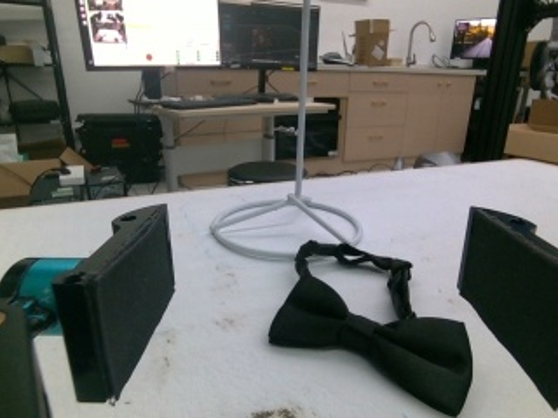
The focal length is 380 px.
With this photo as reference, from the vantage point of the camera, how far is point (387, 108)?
3.093 meters

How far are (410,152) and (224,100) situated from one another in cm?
219.5

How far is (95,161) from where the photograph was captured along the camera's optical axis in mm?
2652

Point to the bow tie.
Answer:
(375,324)

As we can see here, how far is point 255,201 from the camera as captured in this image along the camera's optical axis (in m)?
0.434

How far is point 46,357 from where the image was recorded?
189 millimetres

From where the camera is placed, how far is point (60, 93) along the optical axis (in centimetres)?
254.4

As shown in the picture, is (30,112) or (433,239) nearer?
(433,239)

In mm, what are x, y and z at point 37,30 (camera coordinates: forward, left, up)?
(2526, 1624, 1203)

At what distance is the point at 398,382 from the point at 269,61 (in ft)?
6.394

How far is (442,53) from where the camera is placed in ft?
11.483

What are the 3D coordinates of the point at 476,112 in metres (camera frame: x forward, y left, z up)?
(3.446, -1.812, 0.887)

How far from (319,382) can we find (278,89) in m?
2.537

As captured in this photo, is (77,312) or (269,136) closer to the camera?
(77,312)

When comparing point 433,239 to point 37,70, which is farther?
point 37,70

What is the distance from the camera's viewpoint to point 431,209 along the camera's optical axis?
410mm

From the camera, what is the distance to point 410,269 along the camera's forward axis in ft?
0.928

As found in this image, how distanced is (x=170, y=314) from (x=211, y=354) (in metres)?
0.046
